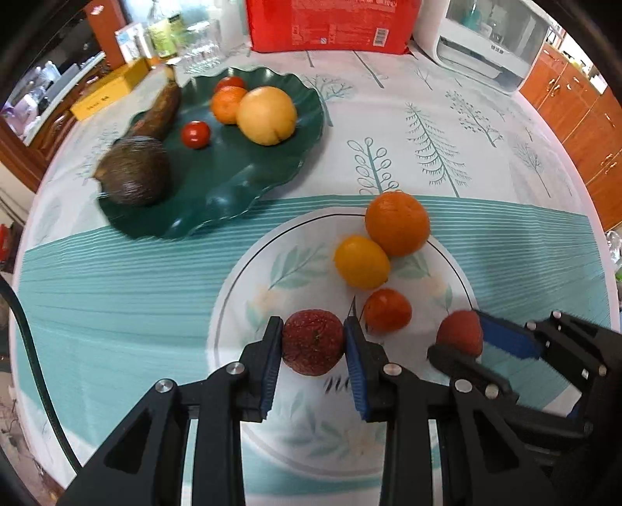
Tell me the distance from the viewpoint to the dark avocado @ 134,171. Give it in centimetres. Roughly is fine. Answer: 13
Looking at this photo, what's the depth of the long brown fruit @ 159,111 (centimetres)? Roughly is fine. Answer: 18
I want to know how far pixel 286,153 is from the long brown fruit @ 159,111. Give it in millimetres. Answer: 161
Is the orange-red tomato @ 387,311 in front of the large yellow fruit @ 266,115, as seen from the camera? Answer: Yes.
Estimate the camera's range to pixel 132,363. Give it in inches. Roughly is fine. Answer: 5
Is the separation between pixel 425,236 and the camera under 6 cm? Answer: No.
